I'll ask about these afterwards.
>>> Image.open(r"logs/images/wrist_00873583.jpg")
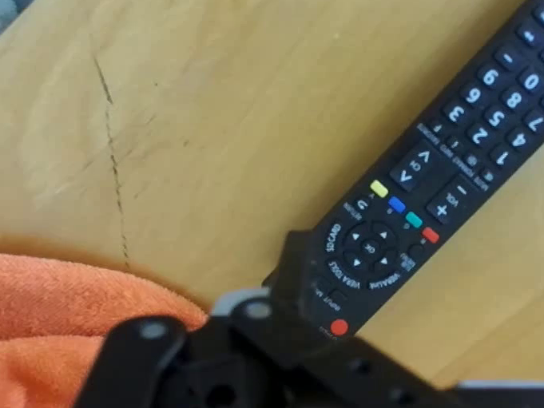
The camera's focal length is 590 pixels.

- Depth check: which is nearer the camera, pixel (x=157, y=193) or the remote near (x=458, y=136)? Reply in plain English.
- The remote near (x=458, y=136), I think.
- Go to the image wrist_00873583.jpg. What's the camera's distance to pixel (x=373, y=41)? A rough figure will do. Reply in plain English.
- 27 centimeters or so.
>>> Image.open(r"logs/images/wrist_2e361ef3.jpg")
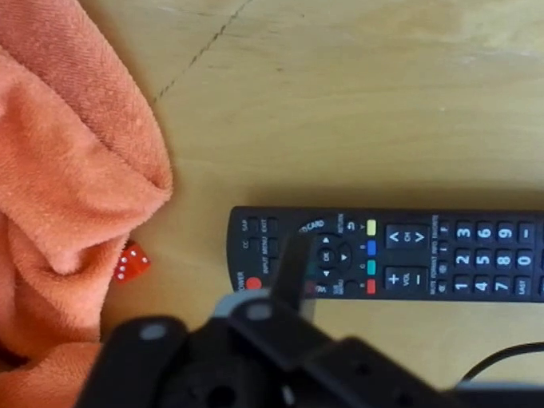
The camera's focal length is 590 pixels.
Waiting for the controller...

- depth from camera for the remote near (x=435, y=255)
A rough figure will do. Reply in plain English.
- Looks like 30 centimeters.
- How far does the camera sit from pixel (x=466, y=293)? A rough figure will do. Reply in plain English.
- Maybe 30 centimeters.
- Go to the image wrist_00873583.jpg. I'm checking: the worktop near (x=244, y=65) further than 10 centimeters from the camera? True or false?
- True
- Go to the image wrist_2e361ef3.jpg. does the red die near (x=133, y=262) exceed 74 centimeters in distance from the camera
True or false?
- False
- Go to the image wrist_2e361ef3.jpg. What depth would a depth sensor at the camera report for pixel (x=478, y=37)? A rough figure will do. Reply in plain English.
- 29 centimeters.
